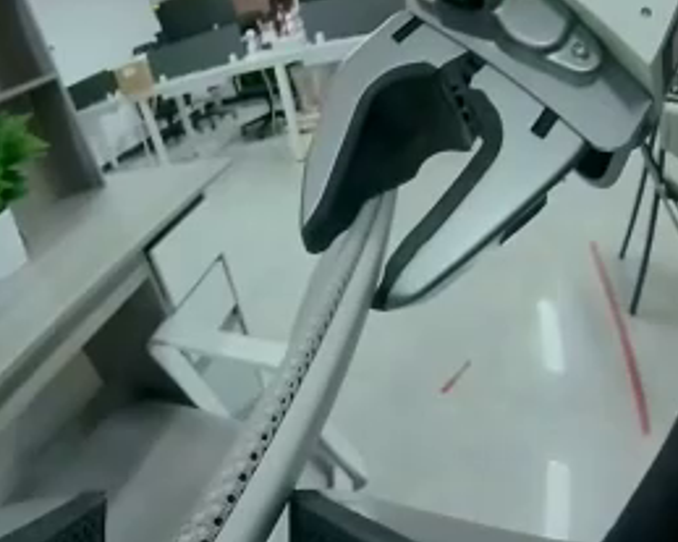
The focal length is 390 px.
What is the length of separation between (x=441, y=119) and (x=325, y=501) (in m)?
0.173

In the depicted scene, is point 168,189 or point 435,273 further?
point 168,189

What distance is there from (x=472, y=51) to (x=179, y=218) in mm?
601

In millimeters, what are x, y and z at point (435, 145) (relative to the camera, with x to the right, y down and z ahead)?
(50, -62, 207)

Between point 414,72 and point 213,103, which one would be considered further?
point 213,103

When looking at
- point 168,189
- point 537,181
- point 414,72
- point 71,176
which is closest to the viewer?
point 537,181

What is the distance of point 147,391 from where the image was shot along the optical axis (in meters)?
0.814

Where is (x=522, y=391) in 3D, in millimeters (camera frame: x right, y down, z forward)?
(516, 314, 1102)

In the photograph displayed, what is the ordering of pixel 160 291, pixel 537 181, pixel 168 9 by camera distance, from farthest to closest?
pixel 168 9 > pixel 160 291 > pixel 537 181

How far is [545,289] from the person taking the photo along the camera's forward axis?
1438 mm

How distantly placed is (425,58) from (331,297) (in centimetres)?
10.8

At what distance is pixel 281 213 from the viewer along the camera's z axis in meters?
2.215

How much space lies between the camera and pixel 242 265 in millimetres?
1811

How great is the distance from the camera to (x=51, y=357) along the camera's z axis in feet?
1.304

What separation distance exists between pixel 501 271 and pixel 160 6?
2.805m

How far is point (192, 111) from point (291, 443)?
14.395 feet

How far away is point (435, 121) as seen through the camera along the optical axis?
0.196 meters

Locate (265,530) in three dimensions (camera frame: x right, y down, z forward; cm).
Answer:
(-1.2, 5.7, 7.6)

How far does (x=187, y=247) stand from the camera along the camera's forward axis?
0.683 meters

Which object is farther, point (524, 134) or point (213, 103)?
point (213, 103)

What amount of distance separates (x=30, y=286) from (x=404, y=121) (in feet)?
1.786

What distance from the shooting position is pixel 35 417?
66.8cm

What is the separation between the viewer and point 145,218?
597 mm
